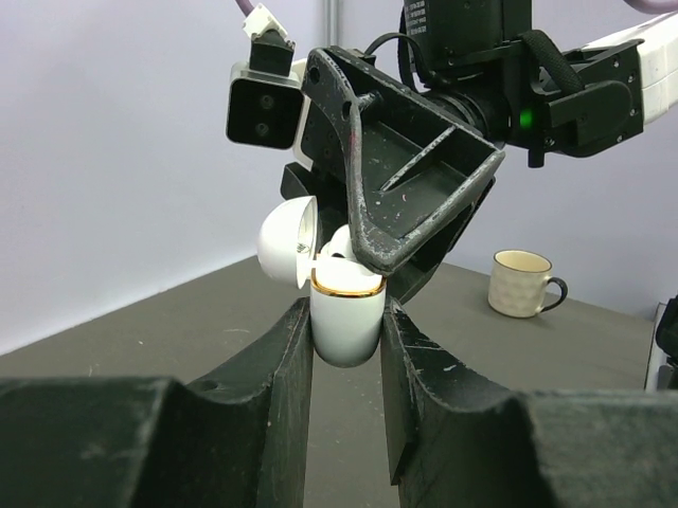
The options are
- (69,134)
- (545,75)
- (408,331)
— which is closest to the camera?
(408,331)

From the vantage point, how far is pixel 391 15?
0.849 meters

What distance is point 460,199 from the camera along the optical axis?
15.5 cm

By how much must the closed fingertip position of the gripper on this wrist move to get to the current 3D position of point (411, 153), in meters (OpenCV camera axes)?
(0.028, -0.062, 0.028)

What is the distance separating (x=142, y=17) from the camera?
626 millimetres

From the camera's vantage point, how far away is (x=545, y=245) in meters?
0.801

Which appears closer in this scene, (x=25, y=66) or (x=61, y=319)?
(x=25, y=66)

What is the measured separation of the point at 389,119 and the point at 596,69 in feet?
0.503

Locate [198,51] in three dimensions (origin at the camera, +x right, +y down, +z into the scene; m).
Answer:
(-0.252, -0.352, 0.710)

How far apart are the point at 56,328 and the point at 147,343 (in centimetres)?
16.9

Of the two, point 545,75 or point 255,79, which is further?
point 545,75

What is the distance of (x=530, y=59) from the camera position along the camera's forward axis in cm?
24.2

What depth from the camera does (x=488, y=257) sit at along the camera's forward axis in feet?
2.876

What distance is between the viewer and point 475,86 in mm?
252

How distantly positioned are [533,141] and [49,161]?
24.69 inches

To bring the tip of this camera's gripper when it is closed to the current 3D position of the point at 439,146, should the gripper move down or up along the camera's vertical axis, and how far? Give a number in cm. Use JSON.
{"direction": "up", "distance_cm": 6.4}

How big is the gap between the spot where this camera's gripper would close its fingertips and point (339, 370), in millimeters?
417

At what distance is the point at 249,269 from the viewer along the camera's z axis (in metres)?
0.834

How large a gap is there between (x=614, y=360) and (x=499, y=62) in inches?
19.97

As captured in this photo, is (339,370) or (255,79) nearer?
(255,79)

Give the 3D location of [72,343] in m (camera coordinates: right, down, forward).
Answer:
(-0.391, 0.128, 0.589)

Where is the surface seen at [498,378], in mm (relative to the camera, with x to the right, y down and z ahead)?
(199, 160, 533)

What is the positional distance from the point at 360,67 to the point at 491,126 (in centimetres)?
10.1

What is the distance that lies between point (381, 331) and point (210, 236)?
0.763 metres

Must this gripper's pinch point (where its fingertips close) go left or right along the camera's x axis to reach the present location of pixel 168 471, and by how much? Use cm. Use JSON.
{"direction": "left", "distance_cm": 1.7}

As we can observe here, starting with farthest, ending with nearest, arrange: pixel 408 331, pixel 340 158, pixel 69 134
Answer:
pixel 69 134, pixel 340 158, pixel 408 331

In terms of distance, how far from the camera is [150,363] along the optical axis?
551 mm
